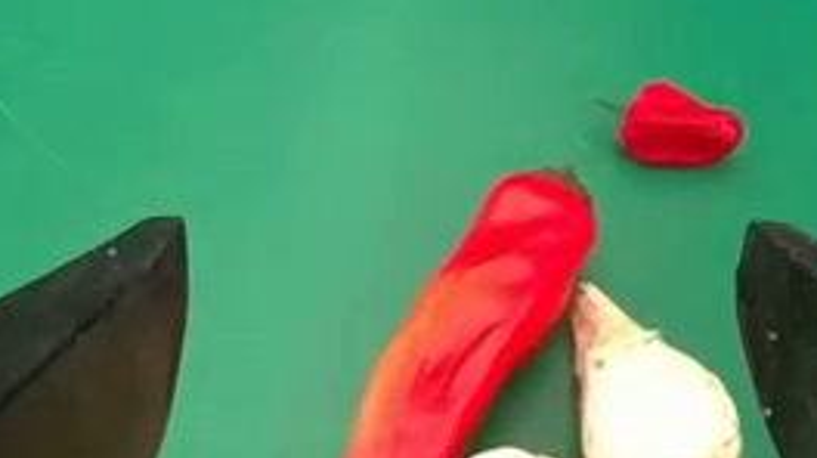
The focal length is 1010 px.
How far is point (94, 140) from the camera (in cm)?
34.3
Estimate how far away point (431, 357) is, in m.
0.250
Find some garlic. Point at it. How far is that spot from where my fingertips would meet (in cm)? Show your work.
Where the fingertips would meet: at (467, 269), depth ~ 11.0 cm
Garlic: at (657, 410), depth ~ 23.5 cm
Forward = object depth - fingertip depth = 23.5 - 11.0 = 12.5 cm
Right of the fingertips ~ 5.6 cm
Down from the fingertips ~ 5.5 cm
Straight-line distance = sqrt(forward**2 + right**2 + down**2) = sqrt(12.5**2 + 5.6**2 + 5.5**2) = 14.8 cm
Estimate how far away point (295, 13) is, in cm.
38.4
